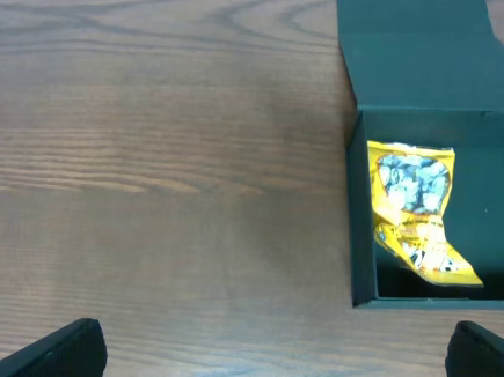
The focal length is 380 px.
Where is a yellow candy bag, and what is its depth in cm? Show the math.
Location: (410, 169)
Opposite edges: (404, 144), (433, 283)
Size in the image = sqrt((433 - 404)^2 + (283 - 144)^2) = 142 px
Real size: about 14.5 cm
Depth = focal length * real size / size in the image = 380 * 14.5 / 142 = 38.8 cm
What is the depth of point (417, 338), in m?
0.367
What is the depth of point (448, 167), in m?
0.391
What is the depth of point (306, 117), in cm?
44.7
